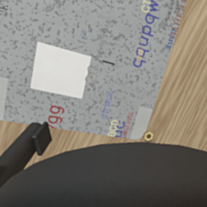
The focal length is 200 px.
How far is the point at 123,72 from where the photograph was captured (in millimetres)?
203

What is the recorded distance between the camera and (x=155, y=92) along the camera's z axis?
21.2cm

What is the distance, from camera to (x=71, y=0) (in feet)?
0.597

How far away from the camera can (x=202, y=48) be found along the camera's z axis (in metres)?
0.204

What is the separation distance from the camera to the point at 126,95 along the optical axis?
0.690 ft

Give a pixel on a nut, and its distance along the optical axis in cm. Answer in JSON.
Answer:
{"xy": [149, 137], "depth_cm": 22.4}

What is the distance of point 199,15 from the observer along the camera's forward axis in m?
0.194

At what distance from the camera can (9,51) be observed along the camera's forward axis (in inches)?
7.47
